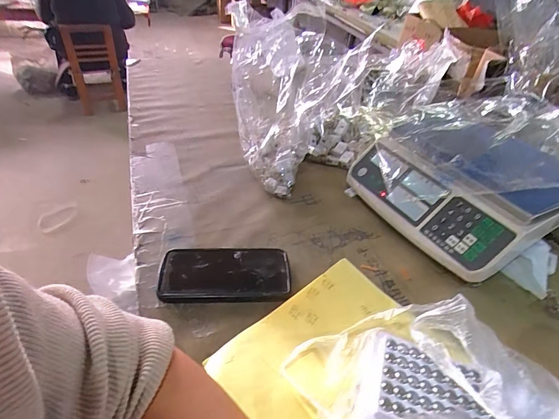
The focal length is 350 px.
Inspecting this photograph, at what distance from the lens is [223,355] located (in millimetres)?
377

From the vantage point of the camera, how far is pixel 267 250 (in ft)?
1.625

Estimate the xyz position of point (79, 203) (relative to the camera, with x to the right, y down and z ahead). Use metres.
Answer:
(-0.933, -0.029, 1.632)

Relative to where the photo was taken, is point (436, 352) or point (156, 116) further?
point (156, 116)

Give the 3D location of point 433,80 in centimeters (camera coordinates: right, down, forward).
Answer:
(38.4, -32.2, 87.2)

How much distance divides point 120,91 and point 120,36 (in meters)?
0.312

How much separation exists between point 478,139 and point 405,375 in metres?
0.400

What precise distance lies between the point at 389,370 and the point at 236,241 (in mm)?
274

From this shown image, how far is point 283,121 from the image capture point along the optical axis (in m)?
0.613

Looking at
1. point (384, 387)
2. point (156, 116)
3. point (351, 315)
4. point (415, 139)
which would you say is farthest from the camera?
point (156, 116)

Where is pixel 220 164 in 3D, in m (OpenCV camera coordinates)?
(-0.112, -0.086, 0.663)

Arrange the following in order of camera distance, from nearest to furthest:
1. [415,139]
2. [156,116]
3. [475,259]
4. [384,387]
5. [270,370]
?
[384,387] < [270,370] < [475,259] < [415,139] < [156,116]

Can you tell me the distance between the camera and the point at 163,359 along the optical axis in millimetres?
290

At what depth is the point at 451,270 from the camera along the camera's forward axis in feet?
1.583

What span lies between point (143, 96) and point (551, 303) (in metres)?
0.918

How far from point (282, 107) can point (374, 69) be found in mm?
600

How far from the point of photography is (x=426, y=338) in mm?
331

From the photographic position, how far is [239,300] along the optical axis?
1.429 feet

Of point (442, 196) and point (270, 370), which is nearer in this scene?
point (270, 370)

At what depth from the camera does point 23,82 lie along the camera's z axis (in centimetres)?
226.1

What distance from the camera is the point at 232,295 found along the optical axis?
0.437 meters

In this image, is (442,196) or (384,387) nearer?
(384,387)

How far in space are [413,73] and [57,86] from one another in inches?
89.65
